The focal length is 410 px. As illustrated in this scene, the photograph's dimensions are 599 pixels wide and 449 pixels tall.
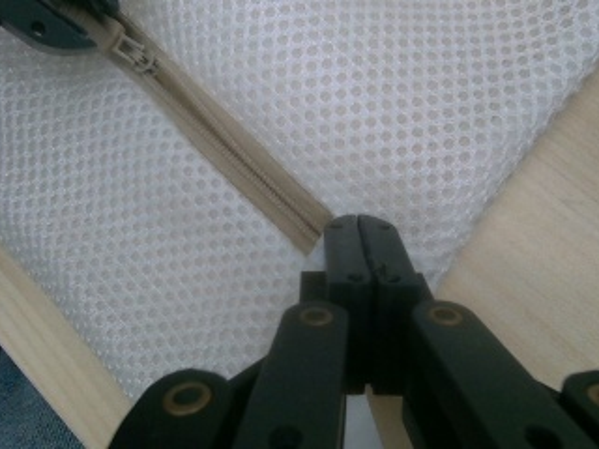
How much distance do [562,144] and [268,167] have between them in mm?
83

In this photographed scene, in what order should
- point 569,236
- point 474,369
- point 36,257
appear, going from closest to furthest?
point 474,369 → point 569,236 → point 36,257

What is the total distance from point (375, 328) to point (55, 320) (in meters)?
0.112

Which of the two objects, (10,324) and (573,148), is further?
(10,324)

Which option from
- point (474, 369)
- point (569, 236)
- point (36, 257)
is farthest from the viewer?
point (36, 257)

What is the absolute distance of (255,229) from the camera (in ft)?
0.392

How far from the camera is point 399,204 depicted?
0.364ft

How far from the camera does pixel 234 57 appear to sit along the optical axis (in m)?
0.125

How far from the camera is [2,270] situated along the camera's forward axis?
139mm

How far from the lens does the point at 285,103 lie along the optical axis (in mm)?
120

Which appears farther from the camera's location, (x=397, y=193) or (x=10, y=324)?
(x=10, y=324)

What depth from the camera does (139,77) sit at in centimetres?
13.2

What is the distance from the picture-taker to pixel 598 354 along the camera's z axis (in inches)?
4.05

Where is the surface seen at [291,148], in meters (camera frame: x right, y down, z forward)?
(-0.002, -0.022, 0.120)

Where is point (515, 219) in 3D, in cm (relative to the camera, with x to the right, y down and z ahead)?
(6.0, -0.1, 11.0)

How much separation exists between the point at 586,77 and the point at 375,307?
0.095 meters

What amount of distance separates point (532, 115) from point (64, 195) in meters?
0.143

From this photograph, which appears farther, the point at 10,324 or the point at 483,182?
the point at 10,324

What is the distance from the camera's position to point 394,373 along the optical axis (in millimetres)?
71

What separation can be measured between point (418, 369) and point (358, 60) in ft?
0.299

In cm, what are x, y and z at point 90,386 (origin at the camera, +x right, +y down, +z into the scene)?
(-6.5, 5.0, 12.9)

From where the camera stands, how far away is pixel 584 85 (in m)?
0.109

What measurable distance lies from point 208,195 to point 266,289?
3.4cm
